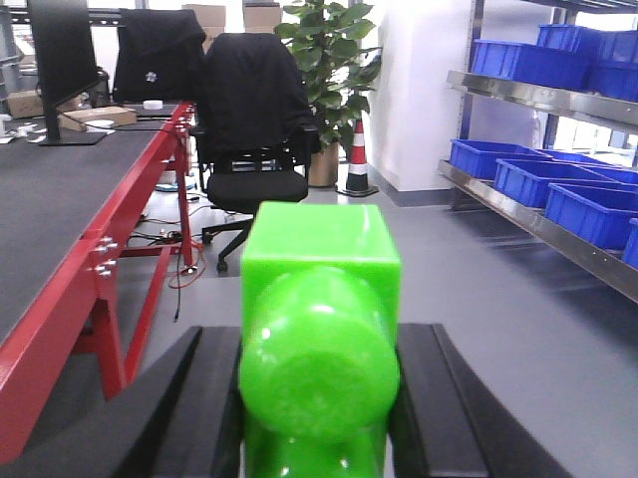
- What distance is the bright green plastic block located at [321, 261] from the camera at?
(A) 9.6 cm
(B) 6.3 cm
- (A)
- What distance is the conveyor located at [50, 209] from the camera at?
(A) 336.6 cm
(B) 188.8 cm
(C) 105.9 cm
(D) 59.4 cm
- (C)
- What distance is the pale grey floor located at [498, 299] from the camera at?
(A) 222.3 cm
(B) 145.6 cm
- (A)
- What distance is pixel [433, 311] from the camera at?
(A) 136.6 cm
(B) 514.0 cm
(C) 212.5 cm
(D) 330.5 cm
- (C)
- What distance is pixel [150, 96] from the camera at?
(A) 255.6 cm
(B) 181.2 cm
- (A)
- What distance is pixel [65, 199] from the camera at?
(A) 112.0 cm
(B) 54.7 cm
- (A)
